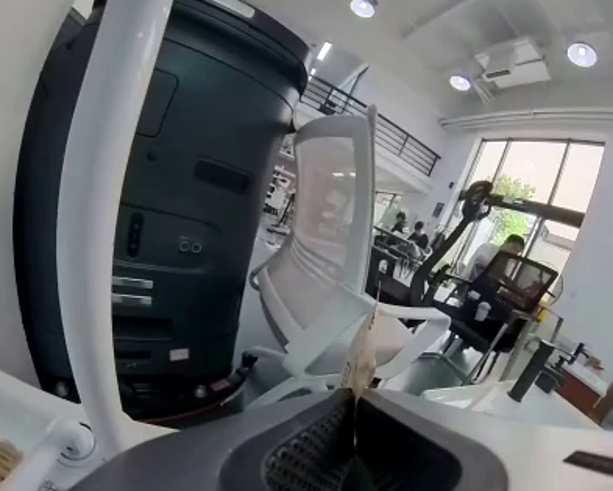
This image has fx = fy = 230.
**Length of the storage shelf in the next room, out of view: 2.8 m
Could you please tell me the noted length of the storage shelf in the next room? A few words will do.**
2.8 metres

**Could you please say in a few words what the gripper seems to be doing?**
Possibly holding a thin, flat item

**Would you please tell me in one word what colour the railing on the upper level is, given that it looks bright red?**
Black

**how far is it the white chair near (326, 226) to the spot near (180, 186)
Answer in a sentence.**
In the real scene, the white chair near (326, 226) and the spot near (180, 186) are separated by 0.3 metres, point to point.

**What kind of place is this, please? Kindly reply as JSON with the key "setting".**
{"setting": "indoor office or workshop"}

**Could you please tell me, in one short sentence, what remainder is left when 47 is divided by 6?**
The remainder is 5.

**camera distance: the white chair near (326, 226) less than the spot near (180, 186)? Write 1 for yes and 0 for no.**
0

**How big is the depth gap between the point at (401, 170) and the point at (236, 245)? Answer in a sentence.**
The front-to-back separation from the point at (236, 245) back to the point at (401, 170) is 5.1 metres.

